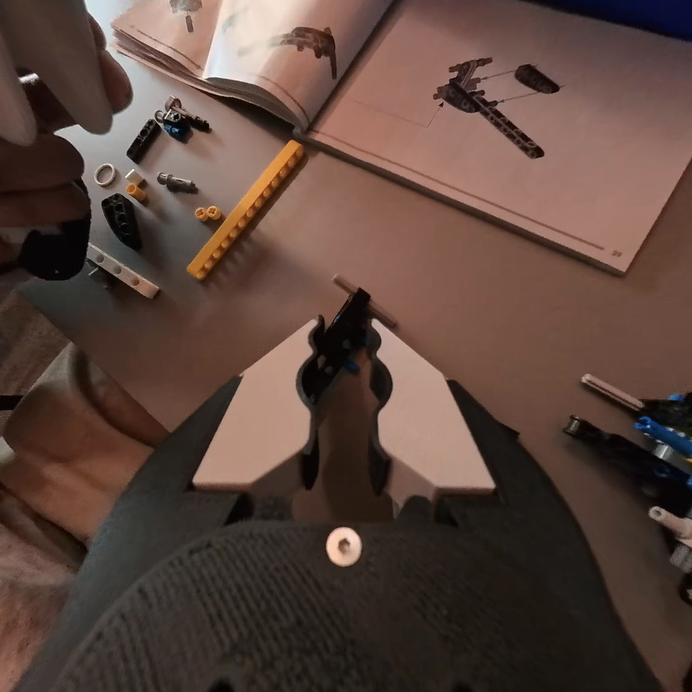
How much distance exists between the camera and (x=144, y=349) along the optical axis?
0.18 metres

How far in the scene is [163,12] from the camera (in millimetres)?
208

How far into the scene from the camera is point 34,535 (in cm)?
16.6

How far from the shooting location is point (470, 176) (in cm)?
15.8

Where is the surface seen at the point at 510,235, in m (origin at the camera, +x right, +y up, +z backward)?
(0.087, 0.058, -0.153)

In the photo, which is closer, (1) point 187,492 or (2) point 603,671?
(2) point 603,671

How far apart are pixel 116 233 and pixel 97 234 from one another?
0.03 meters

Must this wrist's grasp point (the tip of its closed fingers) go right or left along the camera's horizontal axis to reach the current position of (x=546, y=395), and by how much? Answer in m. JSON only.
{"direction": "right", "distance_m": 0.096}

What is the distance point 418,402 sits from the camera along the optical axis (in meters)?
0.09

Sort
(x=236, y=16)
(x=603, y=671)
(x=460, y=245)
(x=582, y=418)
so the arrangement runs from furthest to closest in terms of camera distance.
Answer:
(x=236, y=16) > (x=460, y=245) > (x=582, y=418) > (x=603, y=671)

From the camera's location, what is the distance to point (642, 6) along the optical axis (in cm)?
14.8

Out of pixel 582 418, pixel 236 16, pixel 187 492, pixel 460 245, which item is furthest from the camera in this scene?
pixel 236 16

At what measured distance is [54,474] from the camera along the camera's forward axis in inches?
7.81

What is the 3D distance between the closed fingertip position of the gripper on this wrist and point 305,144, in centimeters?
11.8

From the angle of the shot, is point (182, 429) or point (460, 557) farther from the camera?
point (182, 429)

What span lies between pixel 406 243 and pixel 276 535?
150 millimetres

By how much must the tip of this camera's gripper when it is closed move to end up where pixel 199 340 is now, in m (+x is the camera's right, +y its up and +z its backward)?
(-0.087, -0.011, -0.020)

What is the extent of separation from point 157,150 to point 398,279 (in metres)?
0.19

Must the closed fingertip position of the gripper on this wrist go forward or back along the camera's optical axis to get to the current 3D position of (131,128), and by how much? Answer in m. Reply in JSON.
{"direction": "forward", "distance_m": 0.054}

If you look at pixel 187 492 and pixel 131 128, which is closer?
pixel 187 492

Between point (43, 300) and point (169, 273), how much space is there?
0.09 m

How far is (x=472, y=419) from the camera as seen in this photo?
79 millimetres

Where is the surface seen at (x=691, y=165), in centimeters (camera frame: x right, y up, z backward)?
(17.1, 8.9, -14.3)

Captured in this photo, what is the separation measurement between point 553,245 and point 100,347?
0.27 metres

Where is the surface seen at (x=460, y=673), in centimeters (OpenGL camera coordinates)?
(1.5, -4.3, -3.8)

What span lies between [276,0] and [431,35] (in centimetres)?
9.8

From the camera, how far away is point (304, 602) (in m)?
0.04
